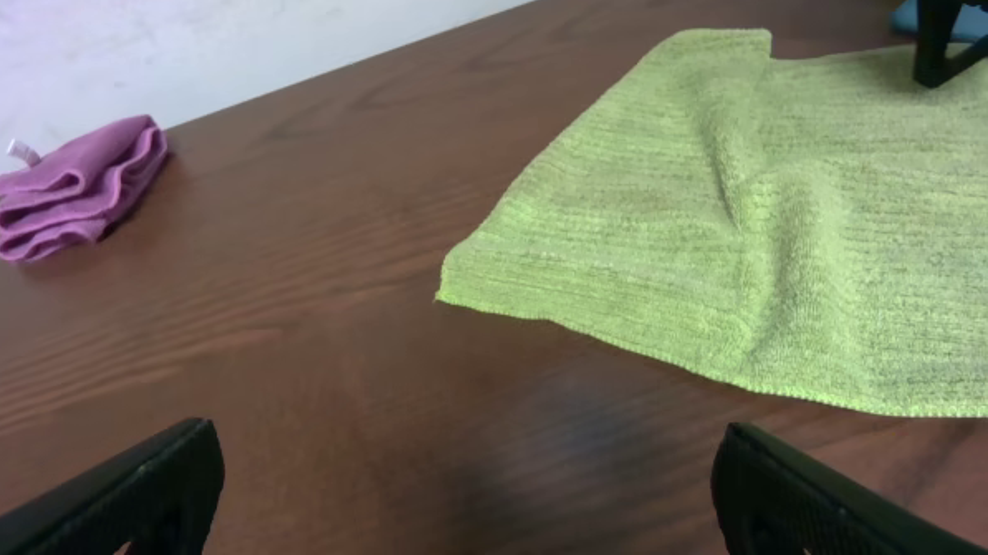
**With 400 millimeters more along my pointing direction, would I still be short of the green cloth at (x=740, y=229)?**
Nope.

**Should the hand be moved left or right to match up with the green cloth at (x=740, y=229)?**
Right.

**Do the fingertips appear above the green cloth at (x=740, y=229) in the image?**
Nope.

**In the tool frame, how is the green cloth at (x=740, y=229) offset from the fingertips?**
155 millimeters to the right / 45 millimeters down / 204 millimeters forward.

